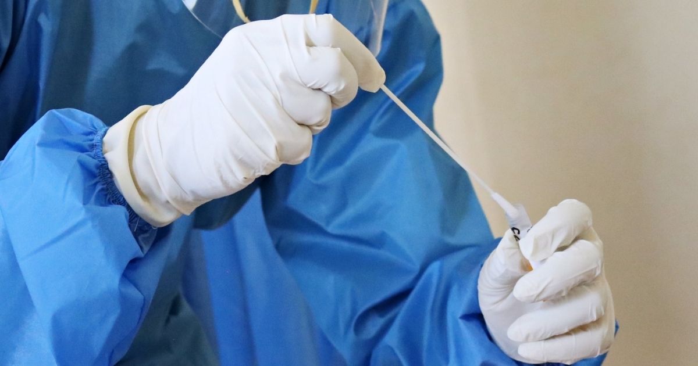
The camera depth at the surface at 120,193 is 652 mm.
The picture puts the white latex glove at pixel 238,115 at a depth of 625 mm.
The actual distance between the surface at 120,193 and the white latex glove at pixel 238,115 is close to 102 mm.
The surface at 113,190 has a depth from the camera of 649 mm.
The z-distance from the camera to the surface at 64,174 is 609 mm.
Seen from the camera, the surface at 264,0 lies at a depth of 818 mm.
